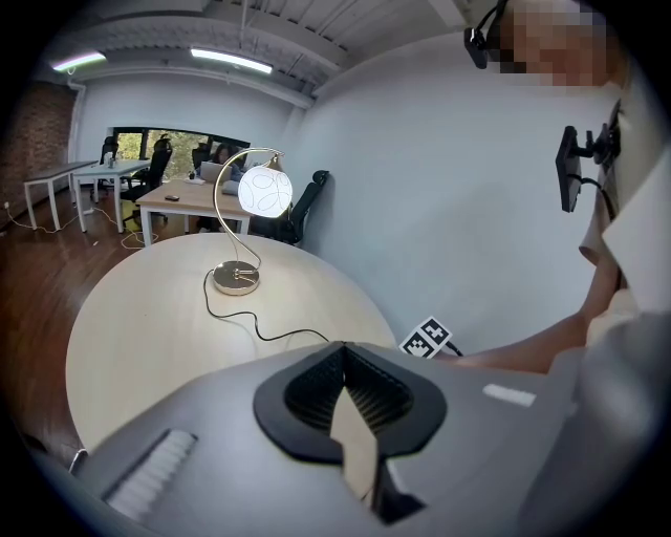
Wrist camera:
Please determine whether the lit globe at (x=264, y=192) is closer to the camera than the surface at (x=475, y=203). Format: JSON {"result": true}
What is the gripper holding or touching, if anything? The gripper isn't holding anything.
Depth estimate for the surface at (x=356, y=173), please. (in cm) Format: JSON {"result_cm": 120.2}
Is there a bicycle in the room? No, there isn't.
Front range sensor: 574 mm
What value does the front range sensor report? The front range sensor reports 574 mm.
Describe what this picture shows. A gripper faces a round light wood table with a metal lamp on it, in an office with desks, black chairs and a person seated in the background.
